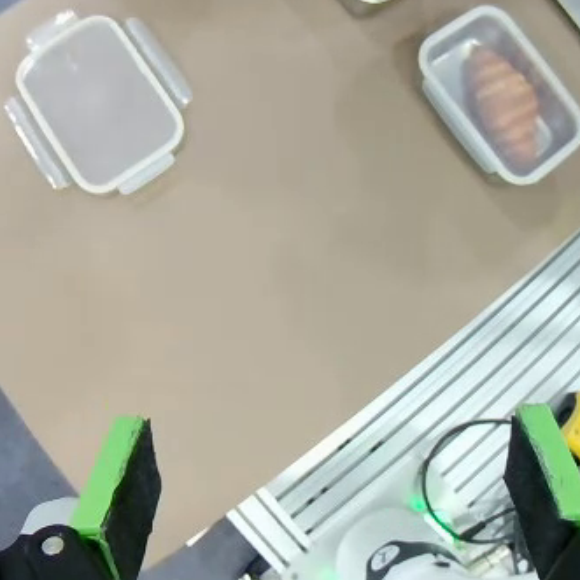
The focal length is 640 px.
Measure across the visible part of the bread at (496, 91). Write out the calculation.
True size ~ 14.1 cm
Edge pixels: (472, 54), (538, 154)
Size in pixels = sqrt((538 - 472)**2 + (154 - 54)**2) = 120 px
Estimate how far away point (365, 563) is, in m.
0.66
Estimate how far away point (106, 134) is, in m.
0.64
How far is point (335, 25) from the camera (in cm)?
69.8
